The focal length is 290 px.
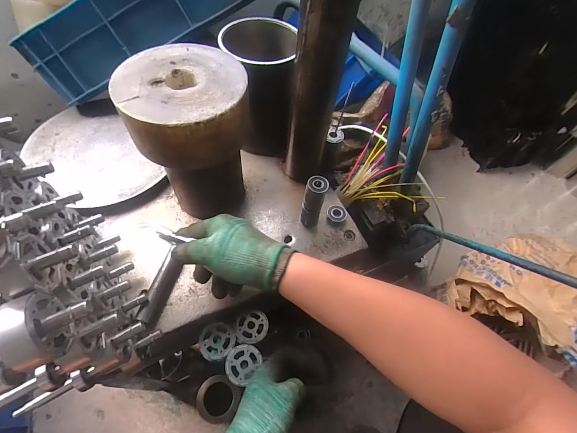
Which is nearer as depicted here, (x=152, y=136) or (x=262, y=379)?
(x=152, y=136)

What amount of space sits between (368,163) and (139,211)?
443 millimetres

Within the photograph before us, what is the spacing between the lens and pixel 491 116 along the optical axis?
1178 mm

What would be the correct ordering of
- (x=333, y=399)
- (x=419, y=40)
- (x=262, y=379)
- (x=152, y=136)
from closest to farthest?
(x=152, y=136)
(x=262, y=379)
(x=419, y=40)
(x=333, y=399)

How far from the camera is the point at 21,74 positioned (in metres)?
0.730

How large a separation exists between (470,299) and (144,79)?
0.866 metres

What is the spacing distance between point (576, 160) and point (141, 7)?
5.264ft

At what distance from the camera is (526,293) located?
75.2 centimetres

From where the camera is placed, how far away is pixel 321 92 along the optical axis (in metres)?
0.394

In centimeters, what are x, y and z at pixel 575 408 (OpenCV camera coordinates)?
(21.9, 14.6, 22.3)

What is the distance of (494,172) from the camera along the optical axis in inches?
49.20

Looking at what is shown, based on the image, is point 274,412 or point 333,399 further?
point 333,399

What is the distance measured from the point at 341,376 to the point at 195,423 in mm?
376

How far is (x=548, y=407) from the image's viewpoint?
0.731 ft

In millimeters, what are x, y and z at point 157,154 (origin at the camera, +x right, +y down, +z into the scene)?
(-146, -69, 327)

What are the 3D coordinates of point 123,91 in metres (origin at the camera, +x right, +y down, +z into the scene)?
(-0.175, -0.133, 0.312)

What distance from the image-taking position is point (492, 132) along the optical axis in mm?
1168

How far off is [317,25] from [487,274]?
2.400 feet

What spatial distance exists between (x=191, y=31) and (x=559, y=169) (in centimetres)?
155.3

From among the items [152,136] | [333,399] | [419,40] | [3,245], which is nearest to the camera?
[3,245]

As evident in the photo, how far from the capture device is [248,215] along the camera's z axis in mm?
497

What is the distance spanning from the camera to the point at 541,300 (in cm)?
74.8

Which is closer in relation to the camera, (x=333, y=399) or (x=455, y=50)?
(x=455, y=50)
